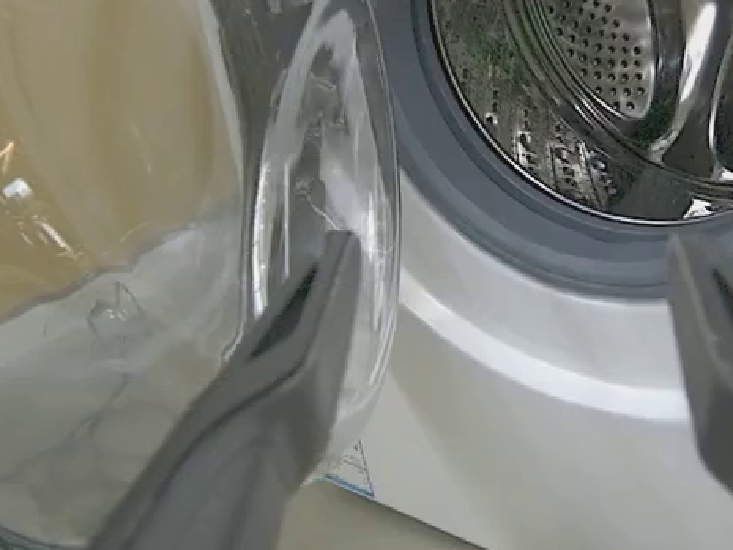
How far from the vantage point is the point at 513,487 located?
2.051 feet

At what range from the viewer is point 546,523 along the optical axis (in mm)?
621

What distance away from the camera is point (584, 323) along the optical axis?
518 millimetres

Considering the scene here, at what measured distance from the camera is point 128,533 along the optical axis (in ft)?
0.242

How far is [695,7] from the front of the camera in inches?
28.07

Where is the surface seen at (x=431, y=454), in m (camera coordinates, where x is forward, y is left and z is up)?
(0.674, -0.057, -0.152)

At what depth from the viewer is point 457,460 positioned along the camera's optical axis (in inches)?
25.79

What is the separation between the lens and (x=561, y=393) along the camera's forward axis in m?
0.543

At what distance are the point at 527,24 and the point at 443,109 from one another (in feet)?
1.138

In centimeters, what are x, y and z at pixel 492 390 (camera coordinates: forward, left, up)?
(58.4, -9.5, -8.6)

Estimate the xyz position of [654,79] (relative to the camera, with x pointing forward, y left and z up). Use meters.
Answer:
(0.774, -0.304, 0.207)

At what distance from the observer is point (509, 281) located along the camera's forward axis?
1.782 feet

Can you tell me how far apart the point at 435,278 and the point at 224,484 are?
1.686ft

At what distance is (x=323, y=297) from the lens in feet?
0.332
